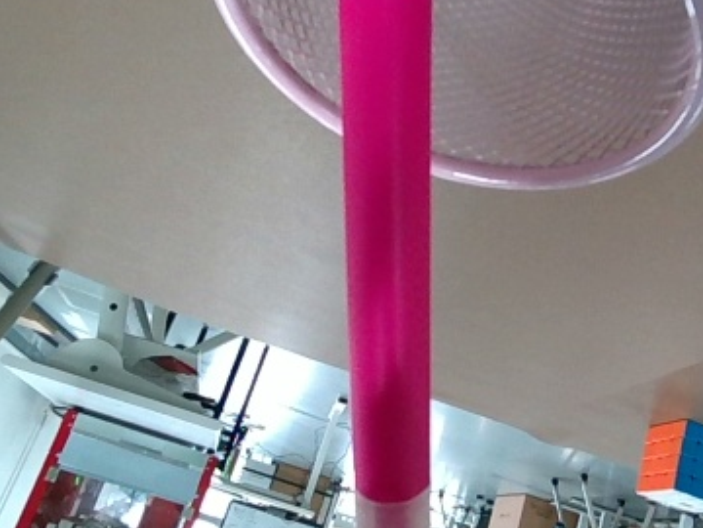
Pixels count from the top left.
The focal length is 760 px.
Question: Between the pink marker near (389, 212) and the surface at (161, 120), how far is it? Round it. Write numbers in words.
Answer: twelve inches

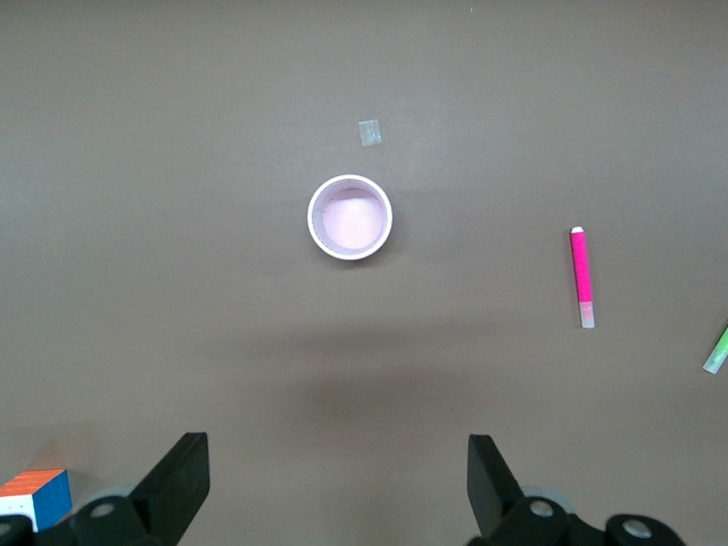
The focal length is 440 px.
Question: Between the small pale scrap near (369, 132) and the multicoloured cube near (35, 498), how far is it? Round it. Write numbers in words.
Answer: twenty-five inches

